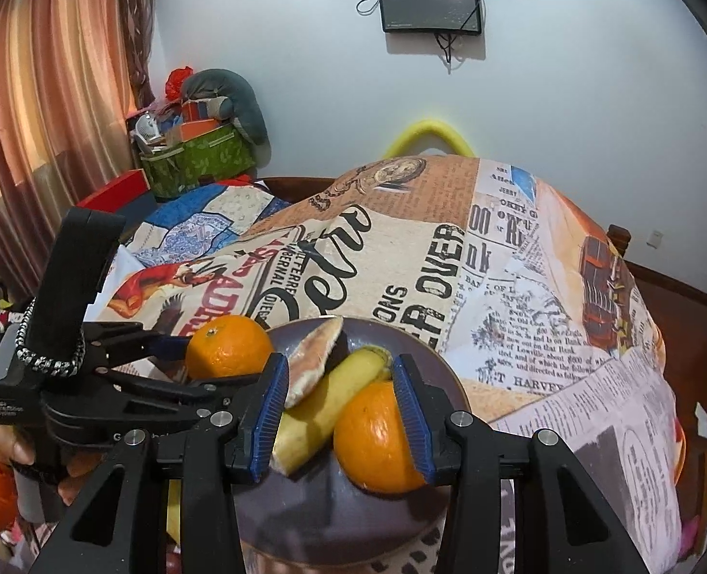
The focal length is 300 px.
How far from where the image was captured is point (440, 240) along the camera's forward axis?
14.16 inches

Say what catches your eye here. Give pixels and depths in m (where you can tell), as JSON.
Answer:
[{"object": "round dark purple-grey plate", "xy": [328, 516], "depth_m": 0.140}, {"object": "dark screen", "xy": [429, 1]}, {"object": "large orange", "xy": [229, 349], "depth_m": 0.173}]

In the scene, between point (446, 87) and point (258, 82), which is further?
point (258, 82)

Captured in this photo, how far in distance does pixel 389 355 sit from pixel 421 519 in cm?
11.5

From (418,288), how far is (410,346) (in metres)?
0.102

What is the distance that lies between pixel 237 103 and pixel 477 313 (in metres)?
1.531

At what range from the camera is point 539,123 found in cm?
91.8

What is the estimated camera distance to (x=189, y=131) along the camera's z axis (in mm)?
1145

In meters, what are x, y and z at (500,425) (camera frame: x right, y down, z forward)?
(0.104, 0.096, 0.175)

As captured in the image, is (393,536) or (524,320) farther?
(524,320)

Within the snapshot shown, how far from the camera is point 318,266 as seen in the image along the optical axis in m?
0.349

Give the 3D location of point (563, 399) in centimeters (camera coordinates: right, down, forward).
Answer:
(17.0, 8.9, 18.4)

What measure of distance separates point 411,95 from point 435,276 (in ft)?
3.662

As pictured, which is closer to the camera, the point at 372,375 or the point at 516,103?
the point at 372,375

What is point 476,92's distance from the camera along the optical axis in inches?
37.71

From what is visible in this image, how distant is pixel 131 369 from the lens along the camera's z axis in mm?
217

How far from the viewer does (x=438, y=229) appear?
14.70 inches

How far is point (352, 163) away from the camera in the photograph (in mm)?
1405
